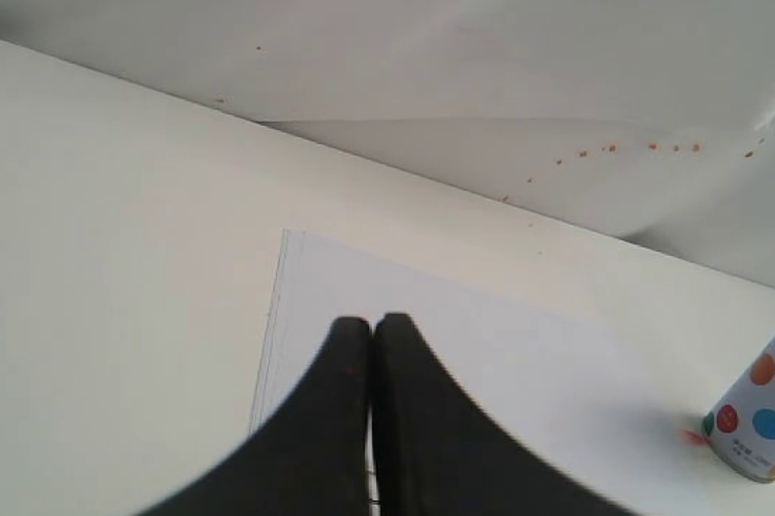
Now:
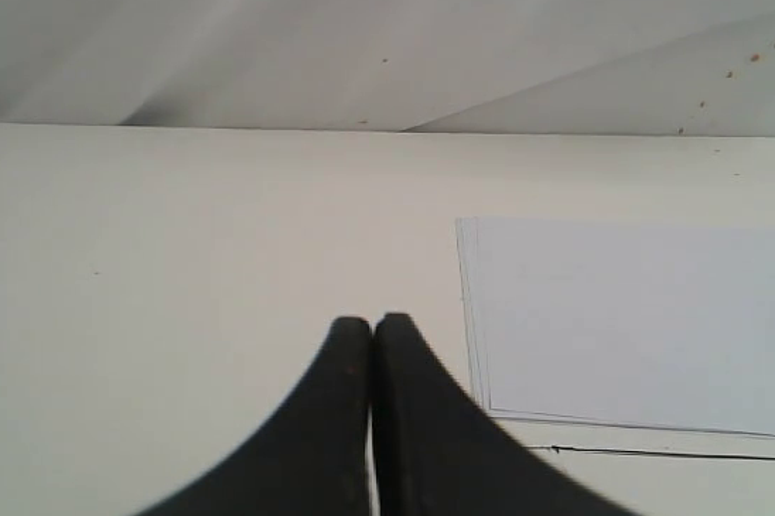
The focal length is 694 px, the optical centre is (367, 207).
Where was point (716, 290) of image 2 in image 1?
[495, 357]
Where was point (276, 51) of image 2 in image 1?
[147, 1]
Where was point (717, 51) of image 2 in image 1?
[556, 139]
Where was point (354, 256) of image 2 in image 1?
[171, 242]
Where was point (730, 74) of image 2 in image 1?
[559, 161]
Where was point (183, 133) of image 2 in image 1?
[17, 52]
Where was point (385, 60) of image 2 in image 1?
[259, 48]
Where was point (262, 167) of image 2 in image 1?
[97, 117]
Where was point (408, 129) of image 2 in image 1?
[263, 121]
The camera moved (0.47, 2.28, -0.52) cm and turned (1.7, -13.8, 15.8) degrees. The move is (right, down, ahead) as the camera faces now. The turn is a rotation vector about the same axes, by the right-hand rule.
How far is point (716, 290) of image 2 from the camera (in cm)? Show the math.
Same point in image 1: (495, 357)
Lens distortion: small
Without the rotation = (495, 357) rotated by (-1.7, 13.8, -15.8) degrees = (723, 324)
Parallax in y = 324 - 290 = 34 px
Pixels from centre = 324 - 207 = 117 px
Depth = (focal length × move down - pixels from centre × move ahead) / parallax = (694 × 2.28 - 117 × (-0.52)) / 34 = (1582.32 - (-60.84)) / 34 = 1643.16 / 34 = 48.3 cm
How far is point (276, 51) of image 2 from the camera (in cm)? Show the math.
Same point in image 1: (147, 1)
Lens distortion: small
Without the rotation = (147, 1) rotated by (-1.7, 13.8, -15.8) degrees = (279, 75)
Parallax in y = 75 - 51 = 24 px
Pixels from centre = 75 - 207 = -132 px
Depth = (focal length × move down - pixels from centre × move ahead) / parallax = (694 × 2.28 - (-132) × (-0.52)) / 24 = (1582.32 - 68.64) / 24 = 1513.68 / 24 = 63.1 cm
